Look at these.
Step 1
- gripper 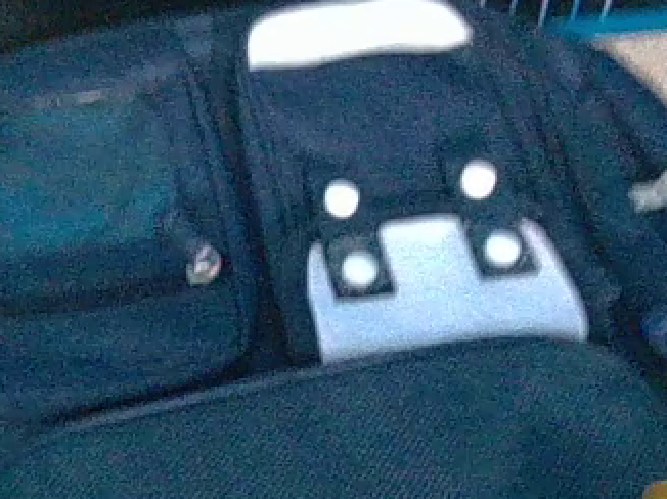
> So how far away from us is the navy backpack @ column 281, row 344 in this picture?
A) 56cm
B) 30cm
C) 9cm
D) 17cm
B
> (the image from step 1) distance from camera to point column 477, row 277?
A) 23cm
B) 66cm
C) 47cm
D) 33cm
D
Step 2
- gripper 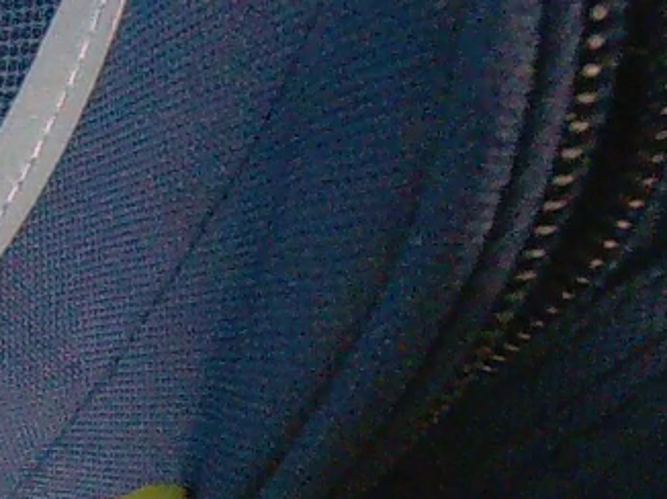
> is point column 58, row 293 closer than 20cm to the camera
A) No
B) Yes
B
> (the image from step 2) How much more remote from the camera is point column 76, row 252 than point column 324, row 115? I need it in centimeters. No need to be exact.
3cm
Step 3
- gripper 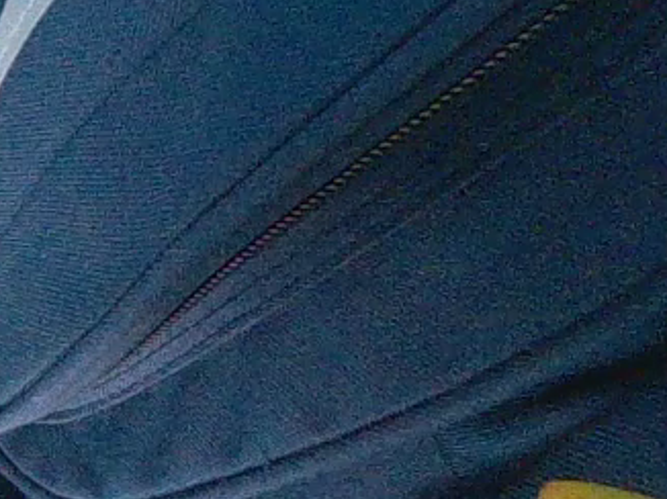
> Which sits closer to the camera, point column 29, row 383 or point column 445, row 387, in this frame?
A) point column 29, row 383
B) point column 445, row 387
B
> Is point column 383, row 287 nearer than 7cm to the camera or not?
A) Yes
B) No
B
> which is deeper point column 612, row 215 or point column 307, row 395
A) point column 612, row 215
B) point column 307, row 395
B
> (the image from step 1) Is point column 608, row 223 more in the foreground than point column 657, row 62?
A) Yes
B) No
A
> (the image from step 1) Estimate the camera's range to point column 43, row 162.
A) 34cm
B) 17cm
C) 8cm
A
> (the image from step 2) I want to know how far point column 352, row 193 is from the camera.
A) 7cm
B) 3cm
A
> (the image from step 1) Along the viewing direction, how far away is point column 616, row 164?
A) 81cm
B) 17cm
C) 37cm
C
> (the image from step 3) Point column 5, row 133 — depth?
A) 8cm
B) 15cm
B
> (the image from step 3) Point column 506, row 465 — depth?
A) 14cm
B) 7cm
A
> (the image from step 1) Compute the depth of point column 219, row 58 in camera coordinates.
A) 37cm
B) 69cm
A
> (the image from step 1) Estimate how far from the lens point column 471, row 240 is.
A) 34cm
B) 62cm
A
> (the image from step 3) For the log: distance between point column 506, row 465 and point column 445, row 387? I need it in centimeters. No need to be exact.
2cm
